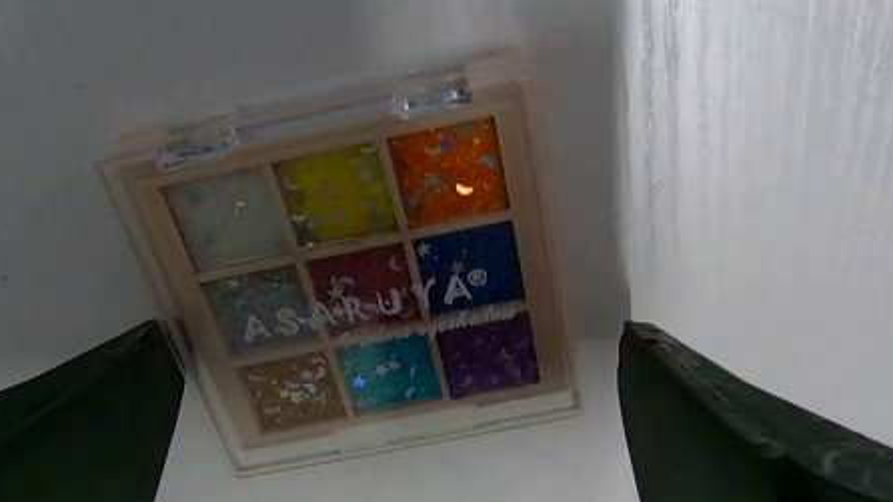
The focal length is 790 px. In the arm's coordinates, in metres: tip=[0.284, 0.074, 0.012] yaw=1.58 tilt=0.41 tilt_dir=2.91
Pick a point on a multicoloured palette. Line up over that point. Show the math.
Multicoloured palette: at (345, 261)
Spot straight below the gripper: (397, 336)
Gap right in the image ≈ -0.009 m
Gap up in the image ≈ 0.019 m
Image right, in the arm's axes = (cos(yaw), sin(yaw)) = (cos(1.58), sin(1.58)) = (-0.009, 1.000)
Image up, in the arm's axes = (-sin(yaw), cos(yaw)) = (-1.000, -0.009)
Move = gap right × image right + gap up × image up = -0.009 × (-0.009, 1.000) + 0.019 × (-1.000, -0.009) = (-0.019, -0.009) m
Goal = tip + move = (0.284, 0.074) + (-0.019, -0.009) = (0.265, 0.065) m
Distance to move = √((-0.019)² + (-0.009)²) = 0.021 m
Lined up before moving (within 0.02 m)? 0.021 ≥ 0.02, so no
